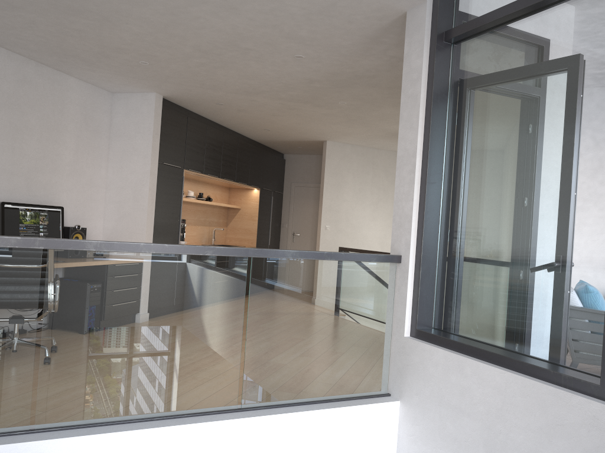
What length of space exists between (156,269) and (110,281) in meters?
0.23

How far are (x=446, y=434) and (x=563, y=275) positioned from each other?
1.08 m

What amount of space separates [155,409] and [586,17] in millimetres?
2843

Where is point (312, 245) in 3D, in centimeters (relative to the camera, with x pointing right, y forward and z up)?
(20, 1027, -36)

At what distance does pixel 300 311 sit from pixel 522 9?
202 centimetres

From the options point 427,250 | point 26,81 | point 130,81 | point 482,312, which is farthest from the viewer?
point 130,81

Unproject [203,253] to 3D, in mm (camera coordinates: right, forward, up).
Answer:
(-517, 2735, -140)

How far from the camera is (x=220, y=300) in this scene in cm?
280

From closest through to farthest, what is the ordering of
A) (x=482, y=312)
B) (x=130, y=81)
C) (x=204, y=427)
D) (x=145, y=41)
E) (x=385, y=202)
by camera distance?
(x=204, y=427), (x=482, y=312), (x=145, y=41), (x=130, y=81), (x=385, y=202)

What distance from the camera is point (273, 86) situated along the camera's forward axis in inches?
217

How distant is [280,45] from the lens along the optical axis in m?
4.24

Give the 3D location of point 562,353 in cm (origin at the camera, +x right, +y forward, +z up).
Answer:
(123, 247, -60)

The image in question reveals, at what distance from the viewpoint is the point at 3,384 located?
92.6 inches

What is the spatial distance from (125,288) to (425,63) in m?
2.22

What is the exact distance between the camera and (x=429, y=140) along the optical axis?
3.23 metres

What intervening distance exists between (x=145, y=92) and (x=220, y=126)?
1.77m

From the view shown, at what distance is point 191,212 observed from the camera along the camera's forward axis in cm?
826

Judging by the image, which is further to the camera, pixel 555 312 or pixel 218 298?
pixel 218 298

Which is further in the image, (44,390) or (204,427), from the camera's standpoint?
(204,427)

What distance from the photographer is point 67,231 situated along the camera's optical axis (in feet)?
18.0

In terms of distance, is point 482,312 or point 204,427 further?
point 482,312

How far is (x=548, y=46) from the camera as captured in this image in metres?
2.65

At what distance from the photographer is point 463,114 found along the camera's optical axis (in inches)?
124
